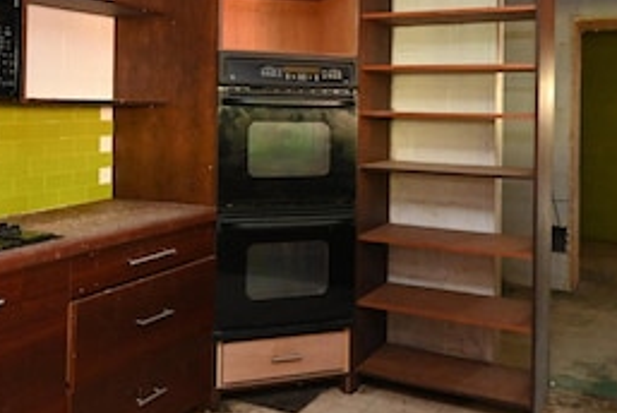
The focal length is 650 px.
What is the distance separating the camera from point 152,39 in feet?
9.89

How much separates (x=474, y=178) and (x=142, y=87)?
1683 millimetres

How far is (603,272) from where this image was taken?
5462mm

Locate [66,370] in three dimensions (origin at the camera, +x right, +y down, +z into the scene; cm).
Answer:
(-79, 51, 230)

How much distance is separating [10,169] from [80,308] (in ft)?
2.55

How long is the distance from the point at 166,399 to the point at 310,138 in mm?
1235

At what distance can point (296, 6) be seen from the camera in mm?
3249

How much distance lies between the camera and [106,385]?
2469 millimetres

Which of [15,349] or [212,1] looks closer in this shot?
[15,349]

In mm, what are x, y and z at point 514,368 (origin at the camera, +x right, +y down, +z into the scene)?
(1010, 756, 3243)

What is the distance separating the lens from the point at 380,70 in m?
3.10

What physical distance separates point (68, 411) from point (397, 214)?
5.99 ft

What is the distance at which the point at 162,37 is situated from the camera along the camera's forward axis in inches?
117

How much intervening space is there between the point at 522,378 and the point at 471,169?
1.00 metres

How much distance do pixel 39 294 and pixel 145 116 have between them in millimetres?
1148

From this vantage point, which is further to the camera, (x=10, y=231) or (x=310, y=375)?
(x=310, y=375)

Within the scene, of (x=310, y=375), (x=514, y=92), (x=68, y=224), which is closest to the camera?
(x=68, y=224)

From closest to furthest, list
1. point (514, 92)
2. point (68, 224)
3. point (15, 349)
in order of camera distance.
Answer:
point (15, 349), point (68, 224), point (514, 92)

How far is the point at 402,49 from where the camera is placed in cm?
333

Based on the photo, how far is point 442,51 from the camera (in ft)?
10.6

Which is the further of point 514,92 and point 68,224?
point 514,92

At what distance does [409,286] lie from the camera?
11.3 feet

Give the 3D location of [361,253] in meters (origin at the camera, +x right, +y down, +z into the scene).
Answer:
(0.27, 0.20, 3.21)
